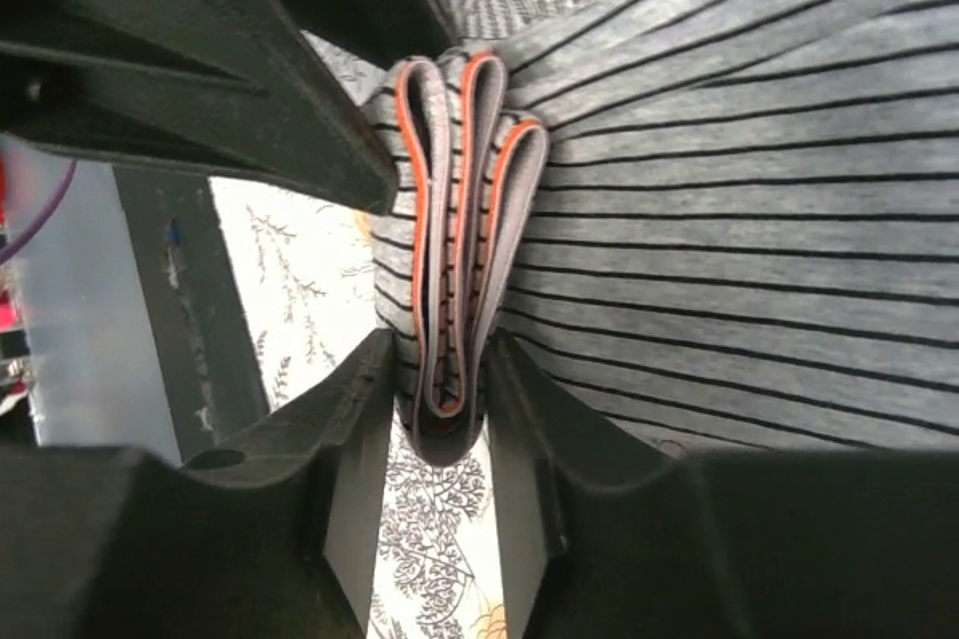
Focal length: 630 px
Check: the striped cloth at (736, 273) lies to the left of the end effector? no
Depth reading at the striped cloth at (736, 273)? Give it in meters. Relative to the camera, the striped cloth at (736, 273) sits at a depth of 0.12 m.
